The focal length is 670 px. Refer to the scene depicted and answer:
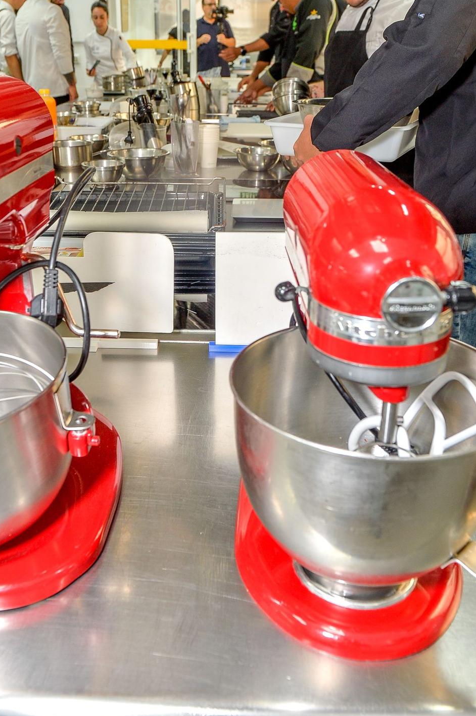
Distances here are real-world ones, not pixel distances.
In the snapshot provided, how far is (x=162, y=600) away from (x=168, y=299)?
0.60m

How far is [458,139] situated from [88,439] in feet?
2.97

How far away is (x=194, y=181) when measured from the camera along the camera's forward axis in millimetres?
1530

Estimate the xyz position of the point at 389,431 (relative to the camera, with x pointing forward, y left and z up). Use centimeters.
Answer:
(57, -13, -6)

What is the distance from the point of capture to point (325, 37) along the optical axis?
12.4ft

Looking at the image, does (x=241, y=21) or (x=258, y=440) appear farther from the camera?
(x=241, y=21)

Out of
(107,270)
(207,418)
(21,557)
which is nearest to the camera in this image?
(21,557)

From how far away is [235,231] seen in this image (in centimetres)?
110

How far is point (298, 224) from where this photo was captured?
58 cm

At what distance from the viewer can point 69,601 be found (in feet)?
2.04

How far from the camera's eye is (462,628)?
618 mm

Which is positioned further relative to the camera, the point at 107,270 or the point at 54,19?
the point at 54,19

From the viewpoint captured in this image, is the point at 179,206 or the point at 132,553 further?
the point at 179,206

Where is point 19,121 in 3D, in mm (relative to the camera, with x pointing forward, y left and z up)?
(672, 229, 248)

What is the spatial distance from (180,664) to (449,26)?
3.10ft

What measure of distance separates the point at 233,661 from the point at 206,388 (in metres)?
0.49

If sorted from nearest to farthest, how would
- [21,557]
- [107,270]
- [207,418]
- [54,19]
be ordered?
1. [21,557]
2. [207,418]
3. [107,270]
4. [54,19]

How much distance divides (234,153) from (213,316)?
3.35 feet

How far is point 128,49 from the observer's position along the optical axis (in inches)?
226

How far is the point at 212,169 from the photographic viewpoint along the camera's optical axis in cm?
179

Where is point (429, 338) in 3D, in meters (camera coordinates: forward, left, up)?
(0.46, -0.13, 0.01)

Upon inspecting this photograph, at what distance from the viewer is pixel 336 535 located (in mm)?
510

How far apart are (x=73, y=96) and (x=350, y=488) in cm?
515
